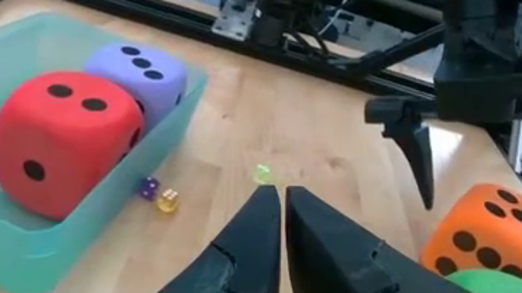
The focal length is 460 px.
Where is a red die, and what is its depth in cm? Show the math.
Pixel: (71, 121)
Endpoints: (6, 190), (109, 82)
Span in pixels = sqrt((109 - 6)**2 + (190 - 82)**2) = 149 px
Actual span ~ 10.3 cm
Distance = focal length * actual span / span in pixels = 460 * 10.3 / 149 = 31.8 cm
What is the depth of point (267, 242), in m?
0.076
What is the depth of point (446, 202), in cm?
48.9
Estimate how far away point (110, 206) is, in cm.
32.5
